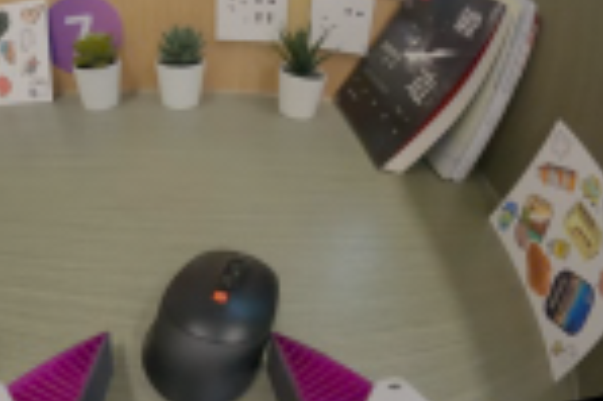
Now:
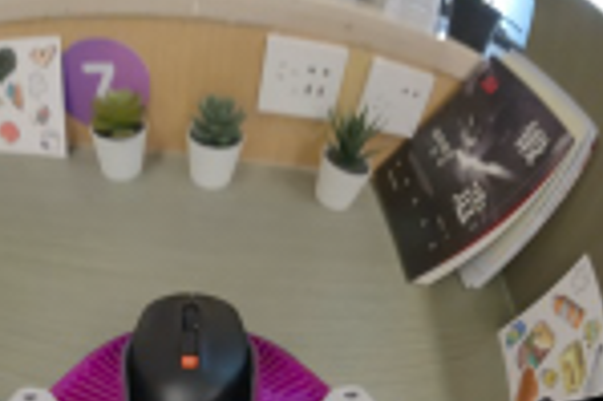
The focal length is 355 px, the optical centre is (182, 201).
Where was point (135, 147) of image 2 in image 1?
[111, 77]
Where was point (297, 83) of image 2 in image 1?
[247, 12]
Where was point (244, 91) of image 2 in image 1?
[202, 23]
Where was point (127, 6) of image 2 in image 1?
out of view
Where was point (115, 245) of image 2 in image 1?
[93, 151]
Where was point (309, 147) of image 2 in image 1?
[269, 73]
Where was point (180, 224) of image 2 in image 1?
[152, 134]
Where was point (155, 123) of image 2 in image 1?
[129, 63]
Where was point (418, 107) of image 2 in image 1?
[364, 25]
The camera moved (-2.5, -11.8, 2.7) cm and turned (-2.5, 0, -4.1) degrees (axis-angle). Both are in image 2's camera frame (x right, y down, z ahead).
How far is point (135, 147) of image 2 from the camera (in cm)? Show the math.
Match in image 1: (111, 77)
Lens distortion: too large to triangulate
Estimated depth ~ 37.8 cm
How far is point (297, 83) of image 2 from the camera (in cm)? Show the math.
Match in image 1: (247, 12)
Lens distortion: too large to triangulate
Estimated depth ~ 35.5 cm
